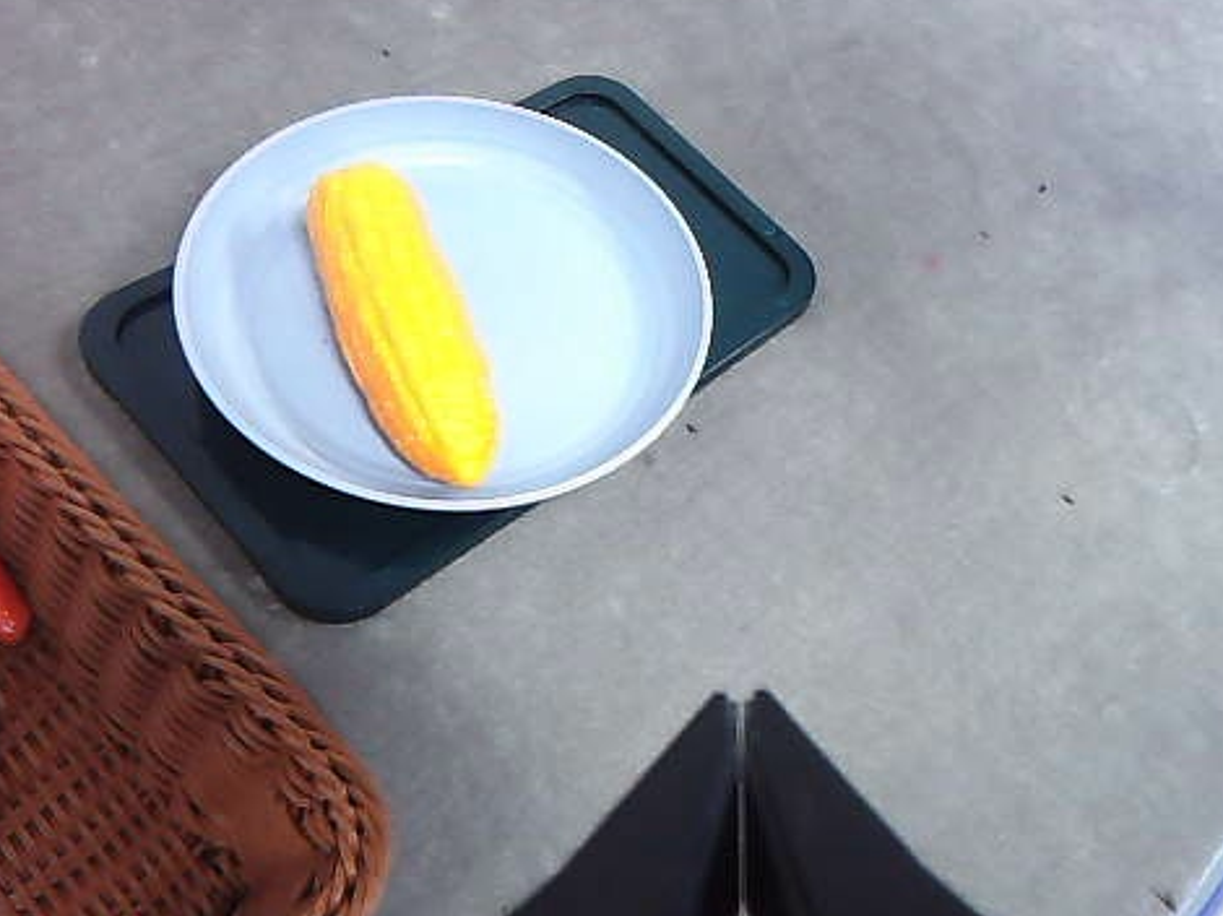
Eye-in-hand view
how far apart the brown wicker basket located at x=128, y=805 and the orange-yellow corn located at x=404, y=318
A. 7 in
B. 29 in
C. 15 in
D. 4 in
A
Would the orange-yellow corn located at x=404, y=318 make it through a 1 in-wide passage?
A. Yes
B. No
B
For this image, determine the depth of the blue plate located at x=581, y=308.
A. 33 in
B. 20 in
B
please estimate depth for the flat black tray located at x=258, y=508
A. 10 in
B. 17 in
B
